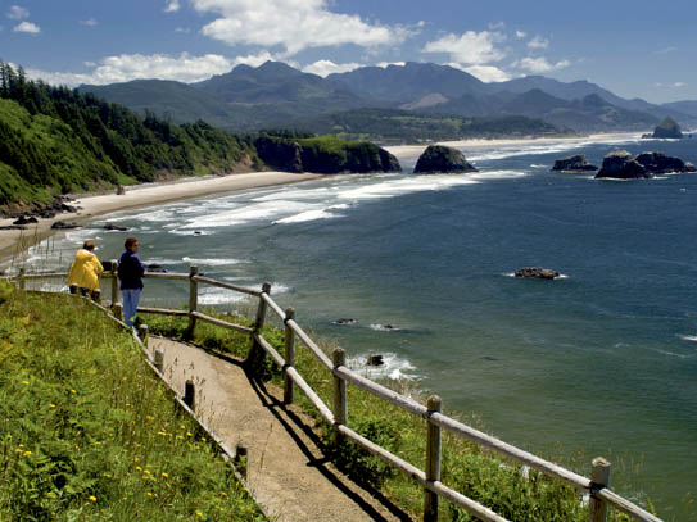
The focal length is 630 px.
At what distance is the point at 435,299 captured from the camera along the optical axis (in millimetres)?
38560

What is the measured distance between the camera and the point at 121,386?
868 cm

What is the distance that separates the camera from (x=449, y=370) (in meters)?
26.4

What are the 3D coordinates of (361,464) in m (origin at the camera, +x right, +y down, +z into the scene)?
(0.18, 2.86, 8.87)

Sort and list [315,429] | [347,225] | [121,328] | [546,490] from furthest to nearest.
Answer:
[347,225] > [121,328] > [315,429] > [546,490]

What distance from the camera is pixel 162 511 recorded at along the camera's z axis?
19.5ft

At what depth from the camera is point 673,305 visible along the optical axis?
121 feet

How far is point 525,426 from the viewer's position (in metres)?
21.4

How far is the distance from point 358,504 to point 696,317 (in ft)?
108

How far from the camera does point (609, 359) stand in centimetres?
2846

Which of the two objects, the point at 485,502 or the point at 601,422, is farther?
the point at 601,422

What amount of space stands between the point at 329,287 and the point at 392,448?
107 feet

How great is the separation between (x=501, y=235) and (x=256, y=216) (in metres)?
30.9

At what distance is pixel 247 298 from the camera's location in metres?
37.3

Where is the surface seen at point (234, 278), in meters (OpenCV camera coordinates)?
(-7.82, 1.23, 43.50)

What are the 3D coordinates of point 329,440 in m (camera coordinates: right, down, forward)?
(-0.29, 2.74, 9.66)

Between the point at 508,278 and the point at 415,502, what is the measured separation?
1464 inches

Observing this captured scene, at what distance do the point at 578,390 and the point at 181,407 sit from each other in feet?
66.5

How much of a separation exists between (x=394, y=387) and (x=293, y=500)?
13.6 metres

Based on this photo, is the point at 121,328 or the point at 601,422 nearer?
the point at 121,328

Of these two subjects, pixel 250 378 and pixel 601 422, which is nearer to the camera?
pixel 250 378

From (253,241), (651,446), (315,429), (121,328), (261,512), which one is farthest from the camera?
(253,241)

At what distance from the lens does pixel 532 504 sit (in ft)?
25.4
